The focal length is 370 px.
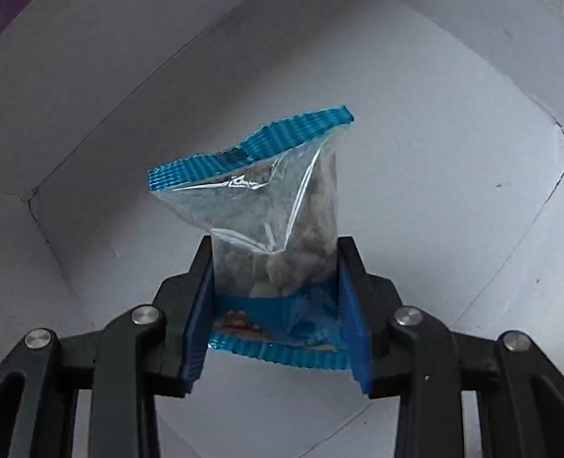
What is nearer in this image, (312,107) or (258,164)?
(258,164)

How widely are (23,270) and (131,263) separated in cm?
6.9

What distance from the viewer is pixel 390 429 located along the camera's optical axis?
17.1 centimetres

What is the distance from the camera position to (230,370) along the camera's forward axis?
7.33 inches

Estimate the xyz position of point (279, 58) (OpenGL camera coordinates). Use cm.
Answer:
(-0.2, 10.3, -20.7)

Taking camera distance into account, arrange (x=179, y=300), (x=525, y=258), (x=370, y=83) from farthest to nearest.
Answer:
(x=370, y=83)
(x=525, y=258)
(x=179, y=300)

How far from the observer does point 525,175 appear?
0.175 m

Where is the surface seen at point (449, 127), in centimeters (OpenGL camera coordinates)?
(9.5, 5.3, -18.7)

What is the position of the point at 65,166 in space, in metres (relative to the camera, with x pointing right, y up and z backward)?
(-0.146, 0.036, -0.217)

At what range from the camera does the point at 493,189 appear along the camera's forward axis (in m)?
0.178

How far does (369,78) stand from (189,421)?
22.4 centimetres

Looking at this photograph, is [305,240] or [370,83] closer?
[305,240]

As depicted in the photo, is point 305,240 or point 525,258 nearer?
point 305,240

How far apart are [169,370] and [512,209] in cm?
18.4

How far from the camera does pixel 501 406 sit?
0.199ft

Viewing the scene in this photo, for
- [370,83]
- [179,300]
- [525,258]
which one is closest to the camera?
[179,300]

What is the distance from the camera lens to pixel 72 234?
20.7cm

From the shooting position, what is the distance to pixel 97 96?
21.8 centimetres

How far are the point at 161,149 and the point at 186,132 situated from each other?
18 mm

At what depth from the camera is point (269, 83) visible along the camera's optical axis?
0.205 m

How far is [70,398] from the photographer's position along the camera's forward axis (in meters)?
0.071

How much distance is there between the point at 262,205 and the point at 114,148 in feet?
0.495

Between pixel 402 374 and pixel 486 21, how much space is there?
189 mm
